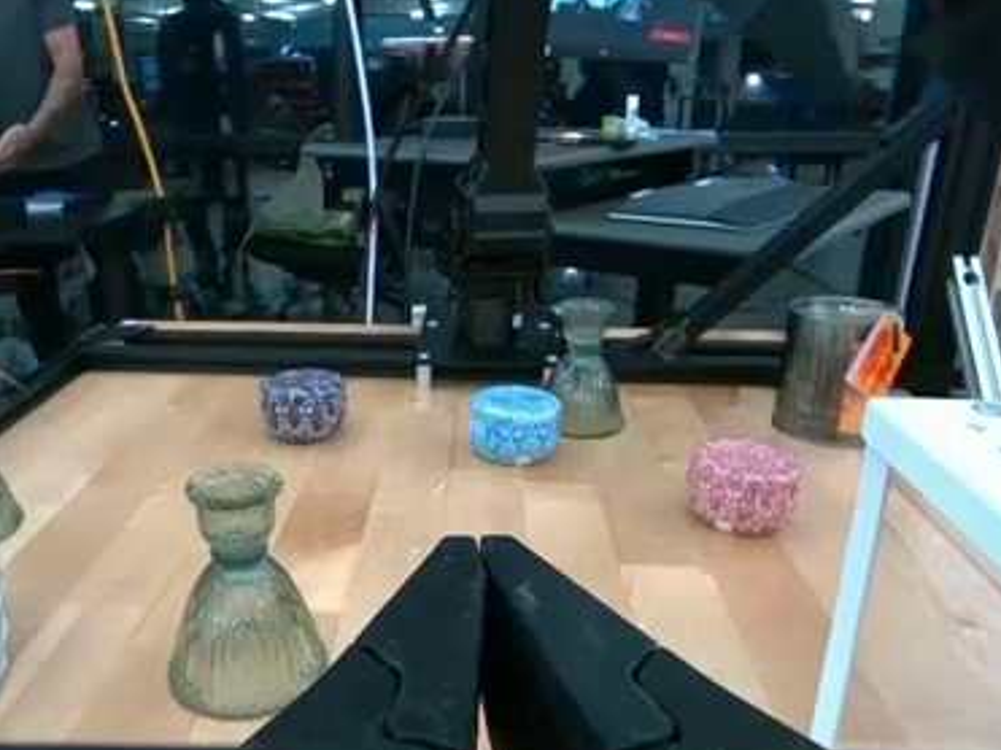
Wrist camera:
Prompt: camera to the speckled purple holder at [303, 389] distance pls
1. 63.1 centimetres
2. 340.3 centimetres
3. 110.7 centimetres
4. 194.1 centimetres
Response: 1

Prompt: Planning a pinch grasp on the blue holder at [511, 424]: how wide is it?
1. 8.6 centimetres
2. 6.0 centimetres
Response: 2

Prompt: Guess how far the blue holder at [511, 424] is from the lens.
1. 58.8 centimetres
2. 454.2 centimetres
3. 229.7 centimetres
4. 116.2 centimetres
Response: 1

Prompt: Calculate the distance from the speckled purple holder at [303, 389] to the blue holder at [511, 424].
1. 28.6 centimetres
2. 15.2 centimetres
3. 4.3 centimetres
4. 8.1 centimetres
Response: 2

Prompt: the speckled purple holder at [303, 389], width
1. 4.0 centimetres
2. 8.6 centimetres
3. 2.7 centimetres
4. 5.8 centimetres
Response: 4

